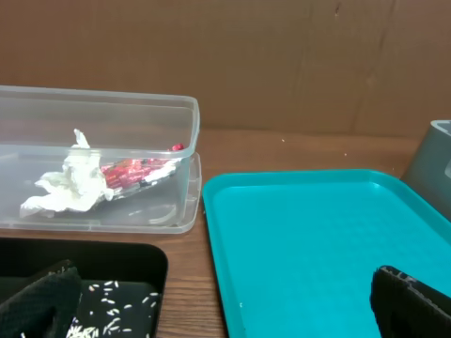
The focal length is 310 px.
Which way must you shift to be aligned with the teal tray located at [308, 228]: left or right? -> Right, judging by the image.
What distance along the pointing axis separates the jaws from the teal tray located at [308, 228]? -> 230 millimeters.
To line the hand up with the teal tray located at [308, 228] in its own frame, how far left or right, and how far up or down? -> It's 99 millimeters right and 155 millimeters down.
